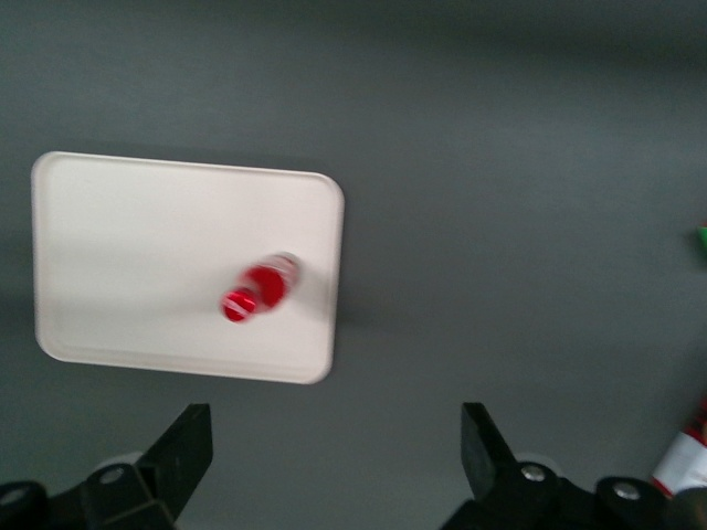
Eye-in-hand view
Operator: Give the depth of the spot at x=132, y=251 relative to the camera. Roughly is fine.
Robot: approximately 53 cm
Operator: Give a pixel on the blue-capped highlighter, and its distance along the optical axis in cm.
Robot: I can't tell, because I don't see any blue-capped highlighter.
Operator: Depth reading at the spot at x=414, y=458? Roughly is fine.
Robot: approximately 57 cm
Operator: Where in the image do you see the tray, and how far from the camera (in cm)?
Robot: x=120, y=254, 53 cm
